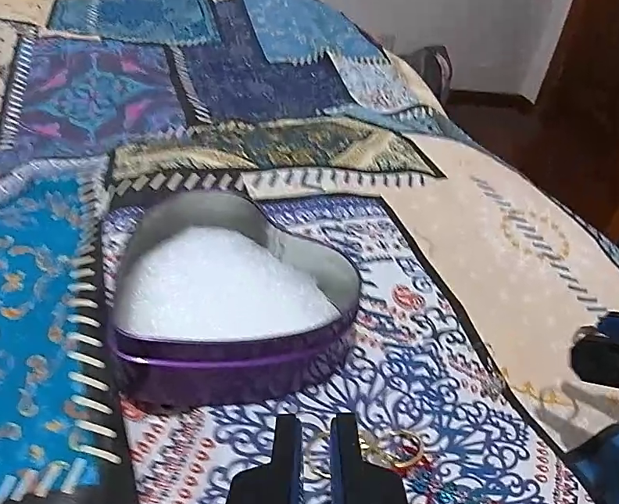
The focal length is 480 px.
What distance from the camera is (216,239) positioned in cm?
21.9

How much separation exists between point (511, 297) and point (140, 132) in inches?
14.00

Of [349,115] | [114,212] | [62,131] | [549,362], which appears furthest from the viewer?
[349,115]

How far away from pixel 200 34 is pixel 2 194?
16.79 inches

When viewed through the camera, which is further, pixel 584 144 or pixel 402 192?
pixel 584 144

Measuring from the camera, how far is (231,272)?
20.0 cm

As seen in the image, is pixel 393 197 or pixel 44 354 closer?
pixel 44 354

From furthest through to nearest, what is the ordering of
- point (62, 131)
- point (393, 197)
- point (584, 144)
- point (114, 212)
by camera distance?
1. point (584, 144)
2. point (62, 131)
3. point (393, 197)
4. point (114, 212)

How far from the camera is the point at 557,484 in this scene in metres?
0.15

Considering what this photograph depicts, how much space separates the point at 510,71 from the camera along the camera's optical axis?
198.4cm

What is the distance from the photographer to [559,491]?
0.502ft

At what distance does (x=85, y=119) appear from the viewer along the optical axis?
440 mm

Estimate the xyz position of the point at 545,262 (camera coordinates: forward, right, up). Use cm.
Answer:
(29.0, 15.5, -0.4)

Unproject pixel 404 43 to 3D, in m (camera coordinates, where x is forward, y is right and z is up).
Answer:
(1.697, 0.355, 0.804)

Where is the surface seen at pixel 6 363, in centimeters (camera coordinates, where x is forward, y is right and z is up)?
(17.7, -13.4, -4.5)

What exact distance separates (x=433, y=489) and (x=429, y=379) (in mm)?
54

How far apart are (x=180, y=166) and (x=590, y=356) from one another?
9.64 inches

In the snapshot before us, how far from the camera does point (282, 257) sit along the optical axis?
21.5 cm

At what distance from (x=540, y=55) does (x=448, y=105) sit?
549mm

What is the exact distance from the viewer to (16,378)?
0.17 m

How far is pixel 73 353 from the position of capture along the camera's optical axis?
177 mm
